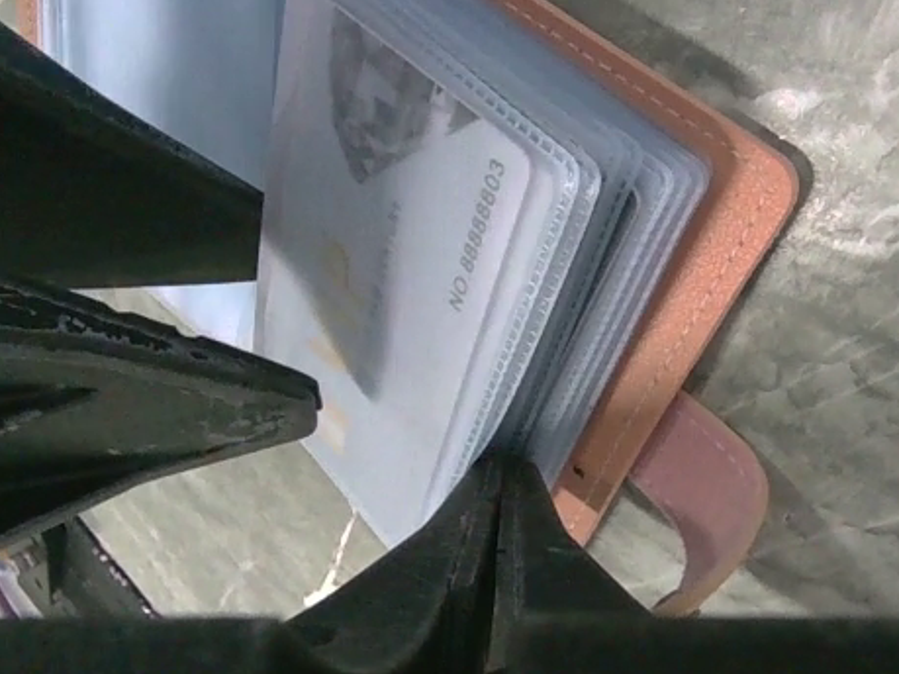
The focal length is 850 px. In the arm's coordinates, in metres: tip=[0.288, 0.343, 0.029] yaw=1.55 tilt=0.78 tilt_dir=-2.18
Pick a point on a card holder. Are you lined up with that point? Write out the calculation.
Card holder: pixel (657, 441)
Spot straight below the gripper: (554, 441)
Offset right in the image ≈ 0.023 m
Offset up in the image ≈ 0.009 m
Image right, in the arm's axes = (cos(yaw), sin(yaw)) = (cos(1.55), sin(1.55)) = (0.021, 1.000)
Image up, in the arm's axes = (-sin(yaw), cos(yaw)) = (-1.000, 0.021)
Move = offset right * image right + offset up * image up = 0.023 * (0.021, 1.000) + 0.009 * (-1.000, 0.021) = (-0.009, 0.023) m
Target = tip + move = (0.288, 0.343) + (-0.009, 0.023) = (0.279, 0.366) m
Distance to move = sqrt((-0.009)^2 + 0.023^2) = 0.025 m
Lined up (within 0.02 m)? 0.025 >= 0.02, so no
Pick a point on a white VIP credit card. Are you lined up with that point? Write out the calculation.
White VIP credit card: pixel (396, 175)
Spot straight below the gripper: (554, 441)
Offset right in the image ≈ -0.010 m
Offset up in the image ≈ 0.053 m
Image right, in the arm's axes = (cos(yaw), sin(yaw)) = (cos(1.55), sin(1.55)) = (0.021, 1.000)
Image up, in the arm's axes = (-sin(yaw), cos(yaw)) = (-1.000, 0.021)
Move = offset right * image right + offset up * image up = -0.010 * (0.021, 1.000) + 0.053 * (-1.000, 0.021) = (-0.053, -0.009) m
Target = tip + move = (0.288, 0.343) + (-0.053, -0.009) = (0.235, 0.334) m
Distance to move = sqrt((-0.053)^2 + (-0.009)^2) = 0.054 m
Lined up (within 0.02 m)? 0.054 >= 0.02, so no
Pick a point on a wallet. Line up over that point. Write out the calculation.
Wallet: pixel (194, 0)
Spot straight below the gripper: (554, 441)
Offset right in the image ≈ -0.066 m
Offset up in the image ≈ 0.075 m
Image right, in the arm's axes = (cos(yaw), sin(yaw)) = (cos(1.55), sin(1.55)) = (0.021, 1.000)
Image up, in the arm's axes = (-sin(yaw), cos(yaw)) = (-1.000, 0.021)
Move = offset right * image right + offset up * image up = -0.066 * (0.021, 1.000) + 0.075 * (-1.000, 0.021) = (-0.076, -0.064) m
Target = tip + move = (0.288, 0.343) + (-0.076, -0.064) = (0.212, 0.279) m
Distance to move = sqrt((-0.076)^2 + (-0.064)^2) = 0.099 m
Lined up before the move (within 0.02 m)? 0.099 >= 0.02, so no
